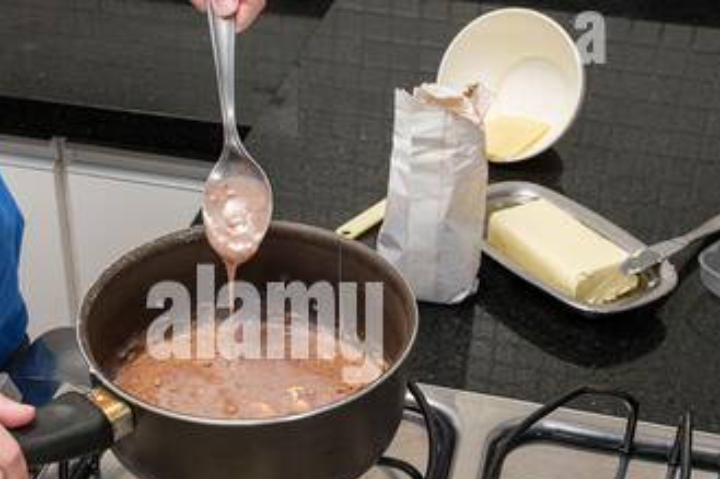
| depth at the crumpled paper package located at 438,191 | 110.2 centimeters |
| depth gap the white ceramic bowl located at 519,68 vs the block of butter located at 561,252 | 20.7 centimeters |
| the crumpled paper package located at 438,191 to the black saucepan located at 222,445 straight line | 32.0 centimeters |
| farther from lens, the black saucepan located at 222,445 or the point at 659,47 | the point at 659,47 |
